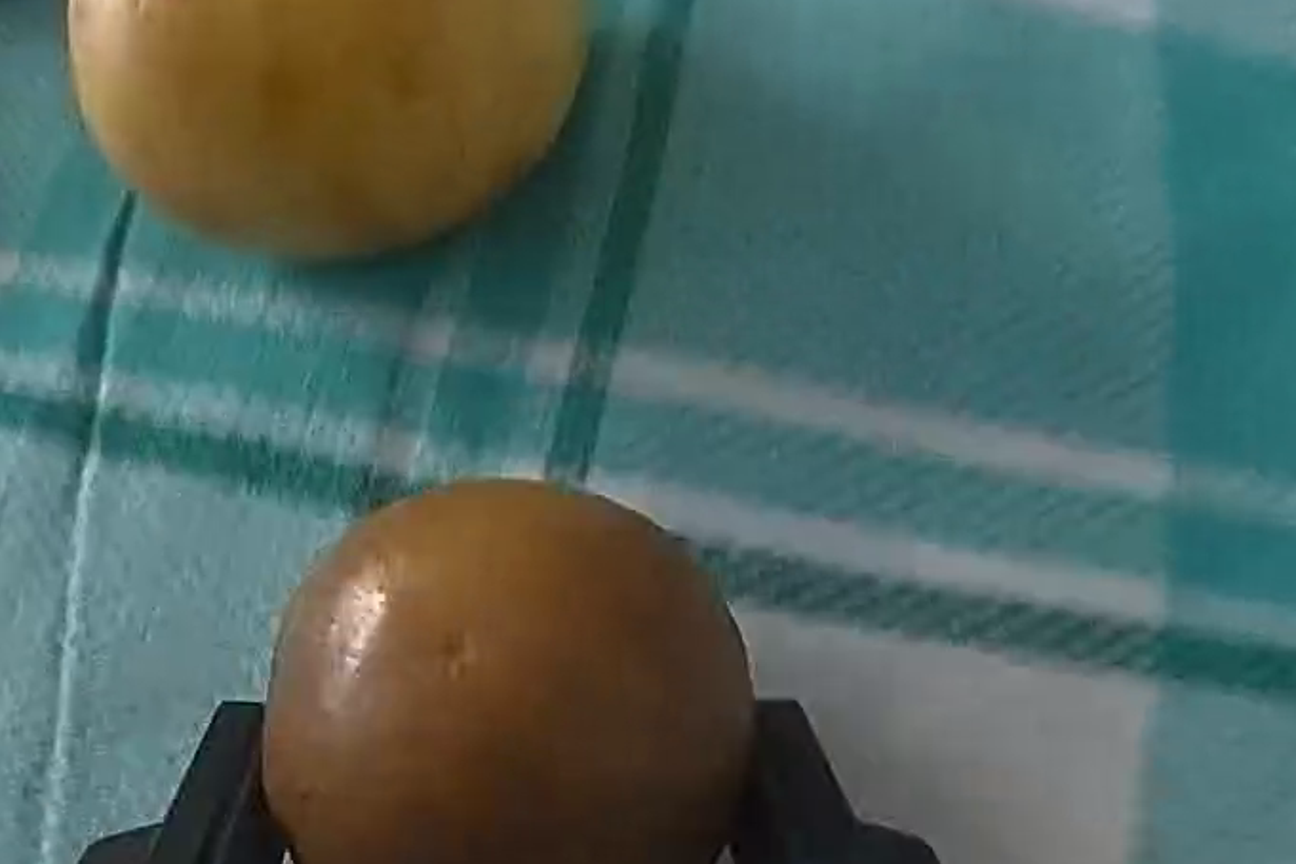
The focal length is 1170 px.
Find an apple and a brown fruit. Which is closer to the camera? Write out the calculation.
Apple: at (330, 21), depth ≈ 12.3 cm
Brown fruit: at (509, 718), depth ≈ 9.1 cm
Comparison: 9.1 < 12.3
Answer: brown fruit
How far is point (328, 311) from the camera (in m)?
0.160
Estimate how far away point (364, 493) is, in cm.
14.8
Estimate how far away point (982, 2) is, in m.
0.161
